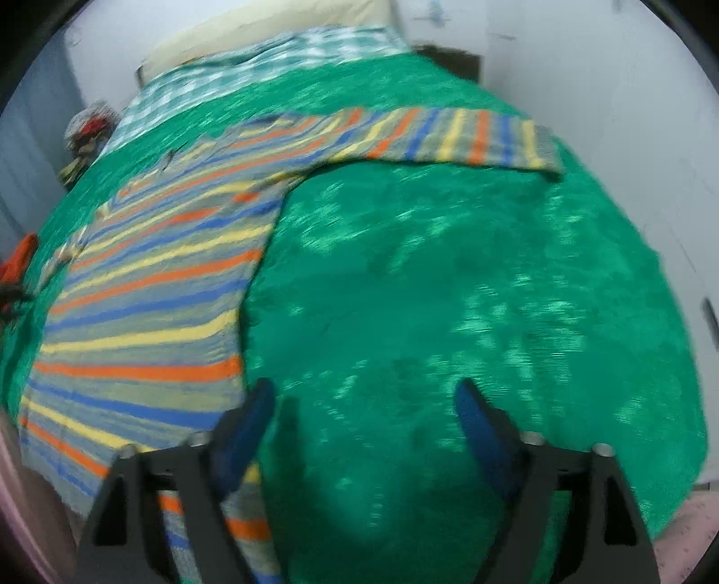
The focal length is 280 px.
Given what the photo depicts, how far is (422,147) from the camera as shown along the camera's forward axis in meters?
0.218

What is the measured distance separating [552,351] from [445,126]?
24.0cm

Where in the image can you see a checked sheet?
[269, 62]

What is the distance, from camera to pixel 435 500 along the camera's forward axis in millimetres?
97

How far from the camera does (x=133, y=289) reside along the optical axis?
0.182 m

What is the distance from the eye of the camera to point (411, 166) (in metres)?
0.213

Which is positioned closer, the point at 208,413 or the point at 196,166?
the point at 208,413

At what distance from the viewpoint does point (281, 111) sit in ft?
1.227

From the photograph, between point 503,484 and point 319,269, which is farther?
point 319,269

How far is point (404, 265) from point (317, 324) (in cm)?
6.1

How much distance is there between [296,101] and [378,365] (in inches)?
19.69

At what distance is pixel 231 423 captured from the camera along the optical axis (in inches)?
3.09

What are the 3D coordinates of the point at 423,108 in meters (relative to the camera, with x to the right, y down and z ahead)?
(0.071, -0.240, 0.266)

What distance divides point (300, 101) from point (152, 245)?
0.370 meters

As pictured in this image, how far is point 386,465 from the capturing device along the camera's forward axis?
0.108 metres

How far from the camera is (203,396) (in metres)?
0.131

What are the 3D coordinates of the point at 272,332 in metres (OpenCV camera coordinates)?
(-0.051, 0.014, 0.148)

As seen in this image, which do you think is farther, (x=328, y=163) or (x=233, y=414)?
(x=328, y=163)
